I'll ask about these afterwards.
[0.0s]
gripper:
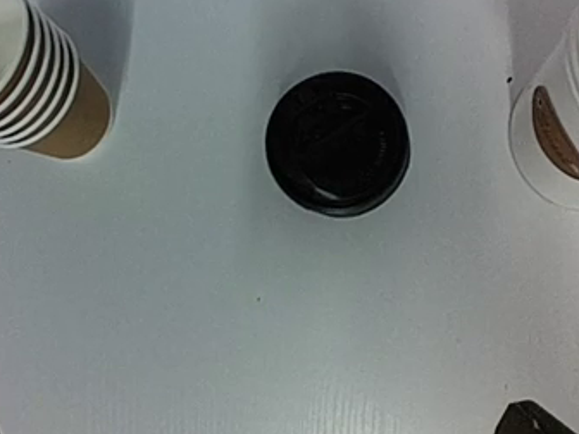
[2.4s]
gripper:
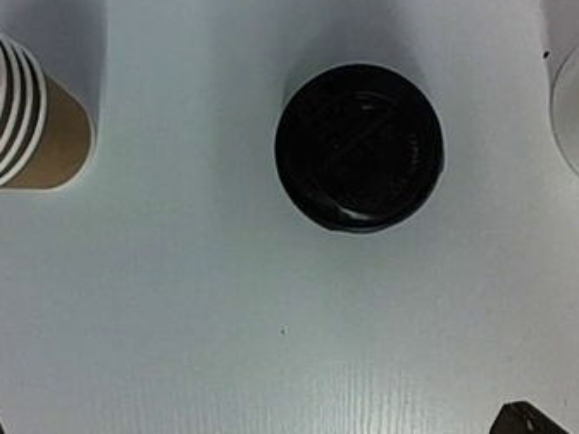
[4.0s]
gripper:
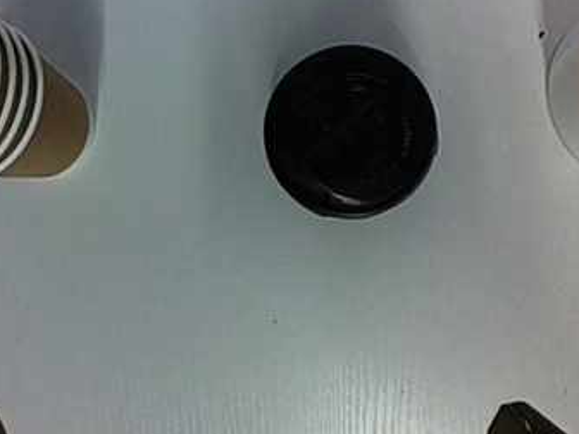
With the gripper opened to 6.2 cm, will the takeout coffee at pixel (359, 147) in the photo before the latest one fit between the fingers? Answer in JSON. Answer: {"estimate": false}
